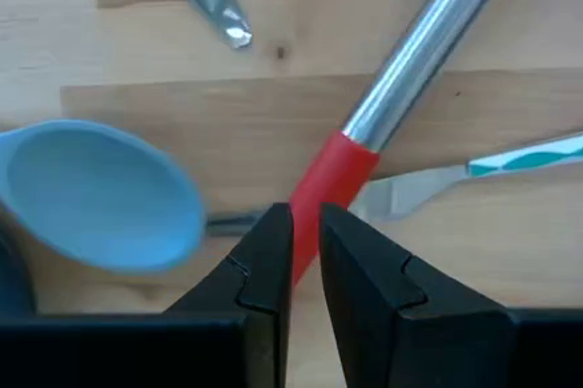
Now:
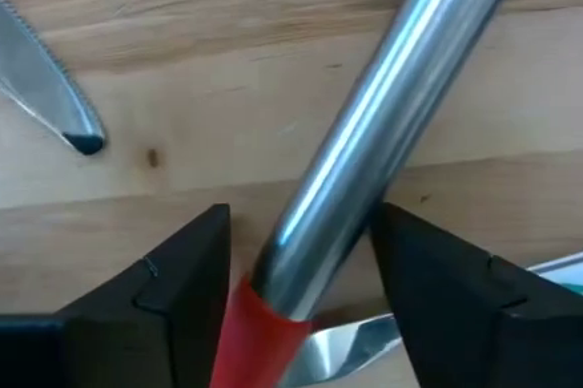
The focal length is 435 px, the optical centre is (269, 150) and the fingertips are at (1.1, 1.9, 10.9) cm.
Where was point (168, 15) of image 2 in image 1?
out of view
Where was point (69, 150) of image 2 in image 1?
[226, 44]
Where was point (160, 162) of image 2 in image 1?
[285, 56]
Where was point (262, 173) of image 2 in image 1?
[352, 68]
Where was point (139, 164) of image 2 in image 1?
[271, 56]
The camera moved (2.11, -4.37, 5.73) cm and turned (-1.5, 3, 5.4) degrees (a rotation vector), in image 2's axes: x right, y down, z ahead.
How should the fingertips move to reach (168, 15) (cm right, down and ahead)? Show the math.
In image 1: out of view, so can't triangulate
Estimated depth ≈ 10.1 cm
Right of the camera = (x - centre x) × depth / focal length = (168 - 269) × 10.1 / 435 = -2.3 cm
Down from the camera = (y - centre y) × depth / focal length = (15 - 150) × 10.1 / 435 = -3.1 cm
From the fingertips = (right, down, depth) - fingertips = (-2.3, -3.1, 10.1) - (1.1, 1.9, 10.9) = (-3.4, -5.0, -0.8) cm
Is that point where the fingertips would close? no
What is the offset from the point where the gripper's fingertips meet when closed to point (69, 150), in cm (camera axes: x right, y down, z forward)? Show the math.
In image 1: (226, 44)
Lens distortion: small
Without the rotation = (226, 44) rotated by (1.5, -3, -5.4) degrees = (192, 37)
Parallax in x = 192 - 69 = 123 px
Pixels from centre = 192 - 269 = -77 px
Depth = (focal length × move right - pixels from centre × move ahead) / parallax = (435 × 2.11 - (-77) × 5.73) / 123 = (917.85 - (-441.21)) / 123 = 1359.06 / 123 = 11.0 cm
Right of the camera = (x - centre x) × depth / focal length = (69 - 269) × 11.0 / 435 = -5.1 cm
Down from the camera = (y - centre y) × depth / focal length = (150 - 150) × 11.0 / 435 = 0.0 cm
From the fingertips = (right, down, depth) - fingertips = (-5.1, 0.0, 11.0) - (1.1, 1.9, 10.9) = (-6.2, -1.9, 0.1) cm
Is that point where the fingertips would close? no
